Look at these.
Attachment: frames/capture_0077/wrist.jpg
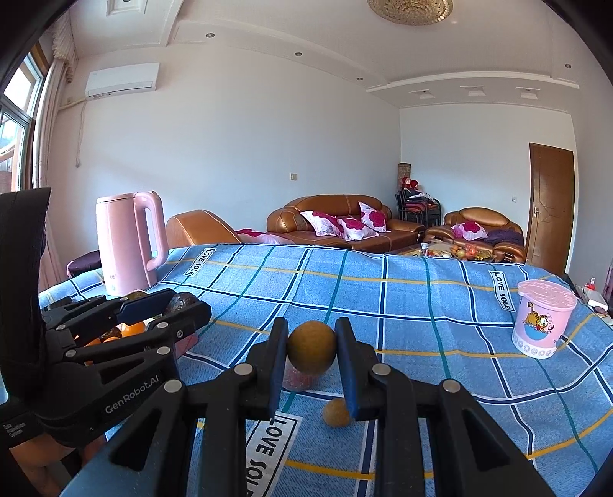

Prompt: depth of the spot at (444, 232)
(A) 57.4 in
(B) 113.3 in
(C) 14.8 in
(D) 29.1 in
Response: (B) 113.3 in

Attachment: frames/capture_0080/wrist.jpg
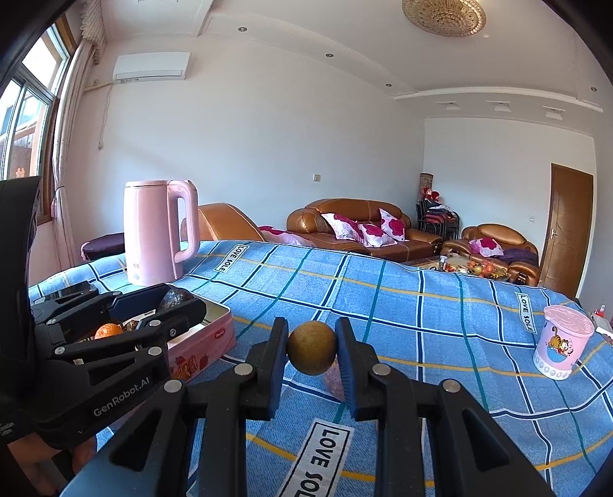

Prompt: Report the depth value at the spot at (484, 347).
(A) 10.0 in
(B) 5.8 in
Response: (A) 10.0 in

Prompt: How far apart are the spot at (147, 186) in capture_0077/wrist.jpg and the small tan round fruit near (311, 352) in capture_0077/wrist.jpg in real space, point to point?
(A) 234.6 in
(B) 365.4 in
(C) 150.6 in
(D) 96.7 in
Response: (D) 96.7 in

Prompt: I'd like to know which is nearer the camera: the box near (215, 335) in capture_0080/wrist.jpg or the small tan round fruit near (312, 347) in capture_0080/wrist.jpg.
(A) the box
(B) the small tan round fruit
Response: (B) the small tan round fruit

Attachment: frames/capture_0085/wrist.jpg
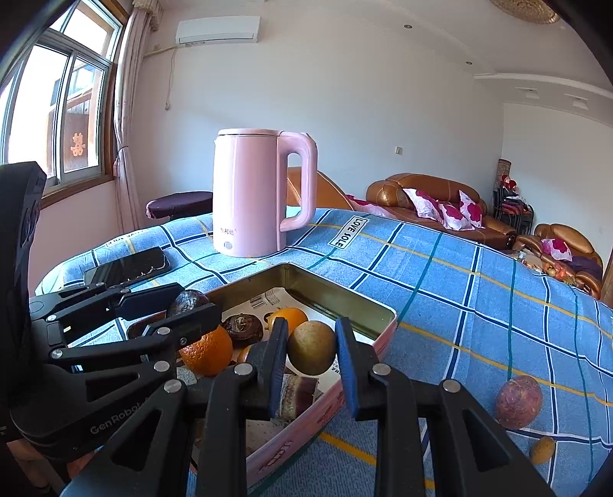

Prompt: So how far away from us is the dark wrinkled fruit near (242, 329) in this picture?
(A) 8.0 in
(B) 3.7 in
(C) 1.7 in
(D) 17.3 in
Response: (A) 8.0 in

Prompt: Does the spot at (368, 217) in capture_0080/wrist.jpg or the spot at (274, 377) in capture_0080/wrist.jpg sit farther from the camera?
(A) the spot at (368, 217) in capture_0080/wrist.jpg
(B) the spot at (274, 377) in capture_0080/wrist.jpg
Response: (A) the spot at (368, 217) in capture_0080/wrist.jpg

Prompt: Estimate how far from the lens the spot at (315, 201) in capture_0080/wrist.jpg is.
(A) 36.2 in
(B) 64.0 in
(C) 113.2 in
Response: (C) 113.2 in

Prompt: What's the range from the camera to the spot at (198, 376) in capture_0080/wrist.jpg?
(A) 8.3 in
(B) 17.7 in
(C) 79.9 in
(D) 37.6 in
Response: (A) 8.3 in

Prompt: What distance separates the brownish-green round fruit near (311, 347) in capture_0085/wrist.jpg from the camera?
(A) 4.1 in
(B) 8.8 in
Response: (A) 4.1 in

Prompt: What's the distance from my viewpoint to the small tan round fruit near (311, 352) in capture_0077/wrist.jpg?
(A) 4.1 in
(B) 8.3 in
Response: (A) 4.1 in

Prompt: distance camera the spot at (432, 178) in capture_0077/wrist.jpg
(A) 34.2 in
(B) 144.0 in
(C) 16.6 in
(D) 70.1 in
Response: (B) 144.0 in

